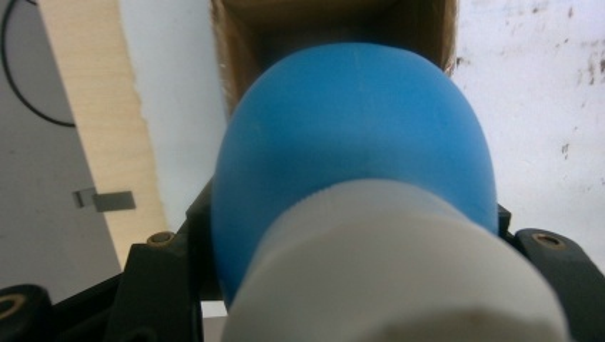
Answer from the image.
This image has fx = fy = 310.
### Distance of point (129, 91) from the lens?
Point (129, 91) sits about 0.310 m away.

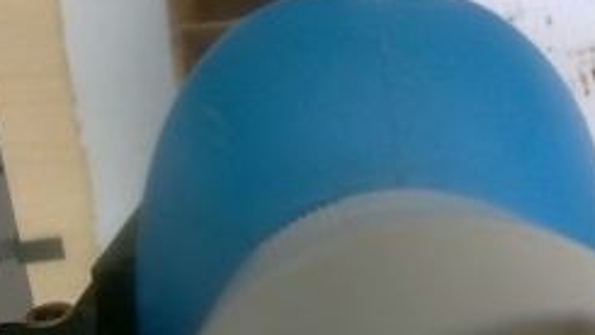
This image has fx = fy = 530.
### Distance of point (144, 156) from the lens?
Point (144, 156) sits about 0.461 m away.

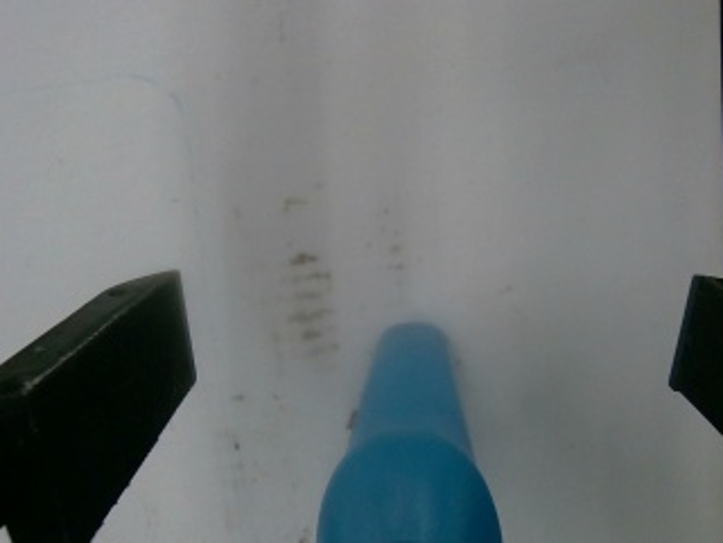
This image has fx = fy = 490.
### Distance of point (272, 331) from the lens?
Point (272, 331) sits about 0.298 m away.

